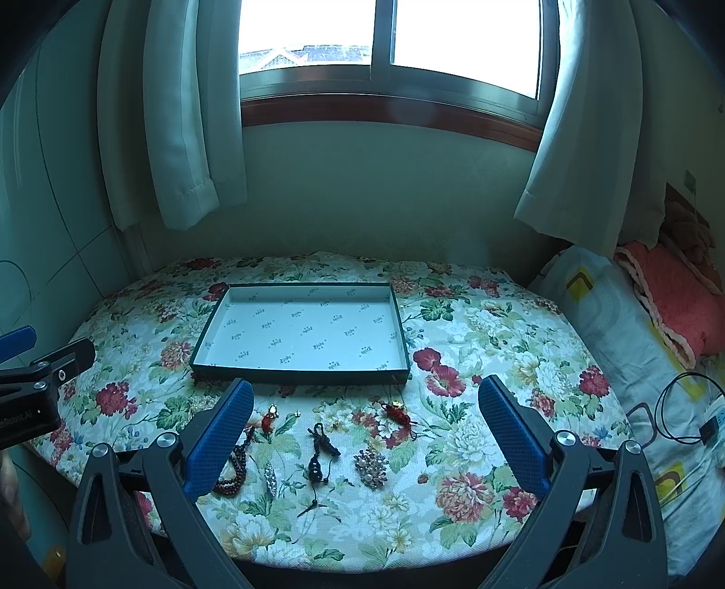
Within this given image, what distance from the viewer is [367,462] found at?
0.955ft

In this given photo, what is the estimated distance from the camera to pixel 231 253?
722 mm

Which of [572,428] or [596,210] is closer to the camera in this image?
[572,428]

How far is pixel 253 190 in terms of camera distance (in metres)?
0.635

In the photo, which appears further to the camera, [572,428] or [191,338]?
[191,338]

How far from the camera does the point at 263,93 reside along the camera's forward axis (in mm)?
553

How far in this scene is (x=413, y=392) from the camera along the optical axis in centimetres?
38.5

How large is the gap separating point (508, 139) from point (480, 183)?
0.155 m

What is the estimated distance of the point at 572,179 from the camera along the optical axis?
0.464 meters

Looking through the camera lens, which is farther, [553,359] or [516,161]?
[516,161]

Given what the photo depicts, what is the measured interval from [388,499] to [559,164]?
0.697m

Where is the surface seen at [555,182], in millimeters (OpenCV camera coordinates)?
(428, -272, 477)

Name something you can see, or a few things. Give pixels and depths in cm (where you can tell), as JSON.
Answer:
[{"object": "pillow", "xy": [635, 345]}, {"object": "brooch", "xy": [372, 468], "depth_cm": 28.6}, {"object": "empty dark-rimmed tray", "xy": [299, 375], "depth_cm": 36.7}, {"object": "table", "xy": [521, 326], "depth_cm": 50.3}, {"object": "black pendant", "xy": [317, 467], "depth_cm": 28.2}, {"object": "dark red bead bracelet", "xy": [239, 468]}]

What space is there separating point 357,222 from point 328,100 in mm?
329

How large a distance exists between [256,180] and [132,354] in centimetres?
50.1

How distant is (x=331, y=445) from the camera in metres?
0.307

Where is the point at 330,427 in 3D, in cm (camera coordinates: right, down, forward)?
(-4.6, 16.1, 33.6)

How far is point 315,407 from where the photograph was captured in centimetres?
35.8
